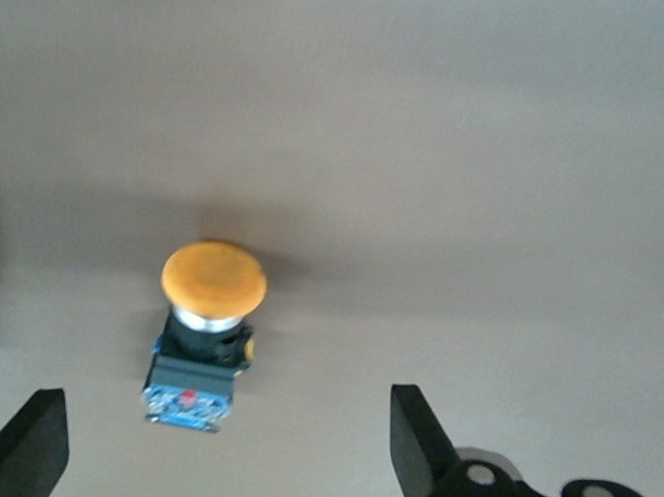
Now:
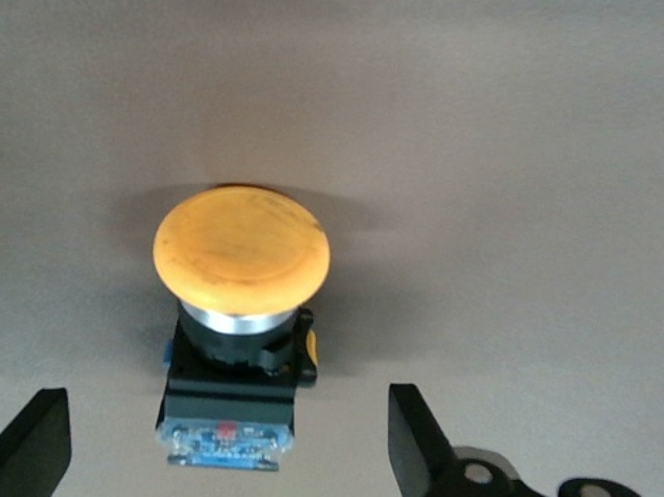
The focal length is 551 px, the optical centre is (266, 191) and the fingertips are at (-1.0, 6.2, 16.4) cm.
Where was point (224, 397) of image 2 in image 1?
[190, 373]
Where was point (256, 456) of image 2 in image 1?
[205, 419]
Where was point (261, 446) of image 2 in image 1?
[209, 412]
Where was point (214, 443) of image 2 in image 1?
[179, 406]
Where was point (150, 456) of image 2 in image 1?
[134, 414]
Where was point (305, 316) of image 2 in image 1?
[247, 330]
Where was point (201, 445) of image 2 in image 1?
[170, 407]
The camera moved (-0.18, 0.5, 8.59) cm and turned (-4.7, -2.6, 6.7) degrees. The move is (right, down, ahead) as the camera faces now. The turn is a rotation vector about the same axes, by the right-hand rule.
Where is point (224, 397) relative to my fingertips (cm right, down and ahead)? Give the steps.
In image 1: (190, 373)
Lens distortion: small
With the camera's turn undone = (190, 373) rotated by (4.7, 2.6, -6.7) degrees = (235, 329)
Shift in y = 329 - 397 = -68 px
Pixels from centre = 329 - 191 = 138 px
Depth = (focal length * move down - pixels from centre * move ahead) / shift = (551 * 0.5 - 138 * 8.59) / (-68) = (275.5 - 1185.42) / (-68) = -909.92 / (-68) = 13.4 cm
Right of the camera = (x - centre x) * depth / focal length = (224 - 266) * 13.4 / 551 = -1.0 cm
Down from the camera = (y - centre y) * depth / focal length = (397 - 191) * 13.4 / 551 = 5.0 cm
Offset = (right, down, depth) - fingertips = (-1.0, 5.0, 13.4) - (-1.0, 6.2, 16.4) = (0.0, -1.2, -3.0) cm
Between the fingers? maybe
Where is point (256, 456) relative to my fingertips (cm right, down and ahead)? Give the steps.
In image 1: (205, 419)
Lens distortion: small
With the camera's turn undone = (205, 419) rotated by (4.7, 2.6, -6.7) degrees = (255, 371)
Shift in y = 371 - 456 = -85 px
Pixels from centre = 371 - 191 = 180 px
Depth = (focal length * move down - pixels from centre * move ahead) / shift = (551 * 0.5 - 180 * 8.59) / (-85) = (275.5 - 1546.2) / (-85) = -1270.7 / (-85) = 14.9 cm
Right of the camera = (x - centre x) * depth / focal length = (256 - 266) * 14.9 / 551 = -0.3 cm
Down from the camera = (y - centre y) * depth / focal length = (456 - 191) * 14.9 / 551 = 7.2 cm
Offset = (right, down, depth) - fingertips = (-0.3, 7.2, 14.9) - (-1.0, 6.2, 16.4) = (0.7, 1.0, -1.5) cm
Between the fingers? yes
